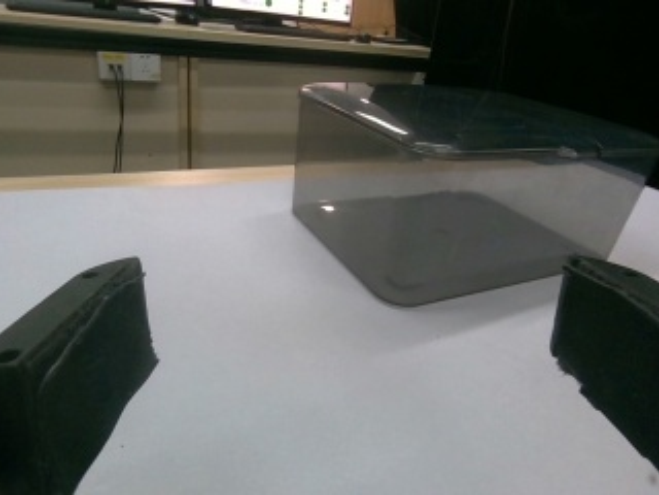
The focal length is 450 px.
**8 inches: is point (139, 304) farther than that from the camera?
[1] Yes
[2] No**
[2] No

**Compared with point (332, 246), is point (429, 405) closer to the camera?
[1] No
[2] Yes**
[2] Yes

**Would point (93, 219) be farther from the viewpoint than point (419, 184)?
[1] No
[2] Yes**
[2] Yes

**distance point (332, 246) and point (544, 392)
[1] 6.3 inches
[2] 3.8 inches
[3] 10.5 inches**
[1] 6.3 inches

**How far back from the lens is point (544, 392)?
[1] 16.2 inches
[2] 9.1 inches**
[2] 9.1 inches

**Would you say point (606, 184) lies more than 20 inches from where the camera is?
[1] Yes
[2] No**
[2] No

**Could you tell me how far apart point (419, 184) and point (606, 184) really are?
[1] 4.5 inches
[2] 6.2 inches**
[2] 6.2 inches

